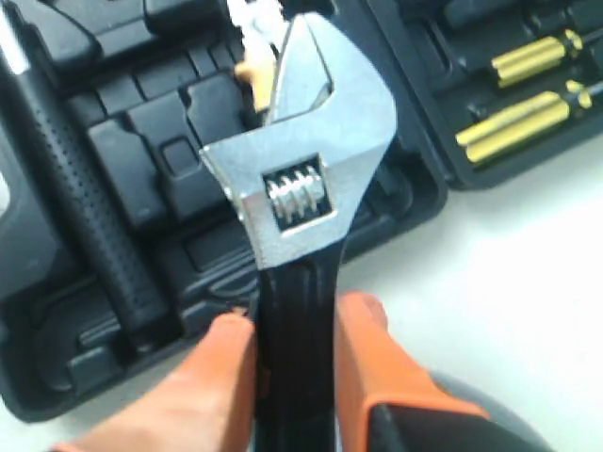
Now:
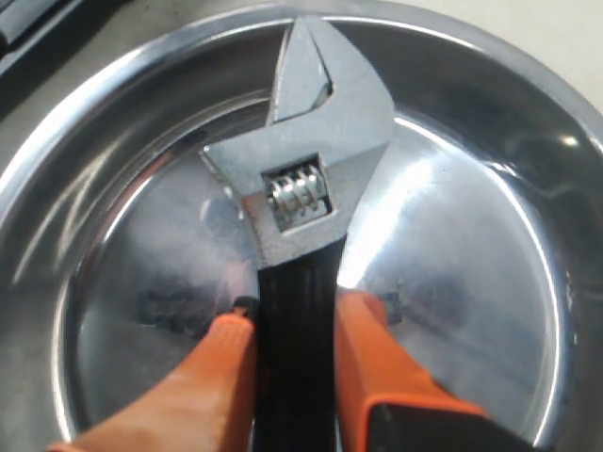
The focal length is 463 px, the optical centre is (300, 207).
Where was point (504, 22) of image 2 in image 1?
[538, 368]
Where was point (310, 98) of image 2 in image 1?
moved
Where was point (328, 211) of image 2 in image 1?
moved
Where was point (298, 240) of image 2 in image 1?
moved
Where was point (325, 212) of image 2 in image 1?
moved
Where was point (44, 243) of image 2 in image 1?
out of view
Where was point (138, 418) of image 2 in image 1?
on the gripper
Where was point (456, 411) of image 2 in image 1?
on the gripper
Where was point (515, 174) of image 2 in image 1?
out of view
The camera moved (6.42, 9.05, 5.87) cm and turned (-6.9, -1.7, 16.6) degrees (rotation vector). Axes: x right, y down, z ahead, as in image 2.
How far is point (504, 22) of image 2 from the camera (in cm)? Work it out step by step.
Match in image 1: (538, 368)
Lens distortion: small
With the camera's turn undone = (538, 368) rotated by (6.9, 1.7, -16.6) degrees = (577, 236)
Shift in y = 236 - 22 = 214 px
Pixels from centre = 236 - 207 = 29 px
Depth = (focal length * move down - pixels from centre * move ahead) / shift = (463 * 9.05 - 29 * 5.87) / 214 = (4190.15 - 170.23) / 214 = 4019.92 / 214 = 18.8 cm
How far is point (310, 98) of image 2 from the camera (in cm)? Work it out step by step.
Match in image 1: it moved, so can't triangulate
Depth by eye ~ 11.1 cm
